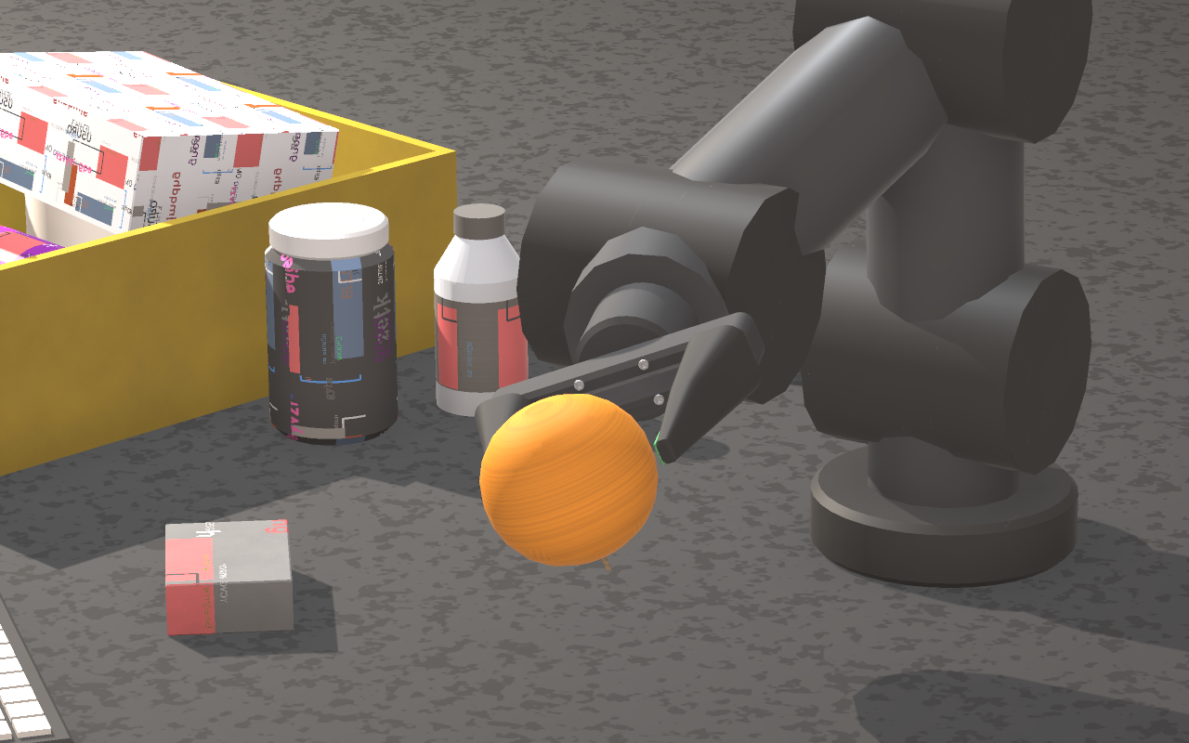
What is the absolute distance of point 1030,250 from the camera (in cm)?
289.6

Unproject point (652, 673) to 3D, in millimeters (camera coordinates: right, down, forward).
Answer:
(29, 151, 2228)

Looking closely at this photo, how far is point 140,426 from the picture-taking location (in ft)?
8.429

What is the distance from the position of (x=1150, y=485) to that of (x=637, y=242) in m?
0.429

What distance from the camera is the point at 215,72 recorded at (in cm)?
333.1

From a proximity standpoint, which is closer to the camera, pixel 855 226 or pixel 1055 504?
pixel 1055 504

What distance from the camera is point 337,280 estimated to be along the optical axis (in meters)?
2.512

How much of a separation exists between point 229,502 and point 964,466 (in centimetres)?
41.5

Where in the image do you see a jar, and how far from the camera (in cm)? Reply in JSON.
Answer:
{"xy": [331, 323], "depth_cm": 252.0}

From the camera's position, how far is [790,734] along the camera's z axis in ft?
7.072

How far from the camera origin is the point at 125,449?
2547 millimetres

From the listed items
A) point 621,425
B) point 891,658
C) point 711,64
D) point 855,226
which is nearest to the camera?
point 621,425

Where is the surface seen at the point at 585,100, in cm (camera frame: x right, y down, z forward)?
(-0.6, -19.8, 324.9)

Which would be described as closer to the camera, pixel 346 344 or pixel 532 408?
pixel 532 408

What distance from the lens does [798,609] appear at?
2.308 metres

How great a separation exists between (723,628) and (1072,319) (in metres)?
0.255

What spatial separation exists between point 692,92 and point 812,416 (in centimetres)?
93.2

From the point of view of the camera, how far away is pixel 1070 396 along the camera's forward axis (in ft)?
7.767
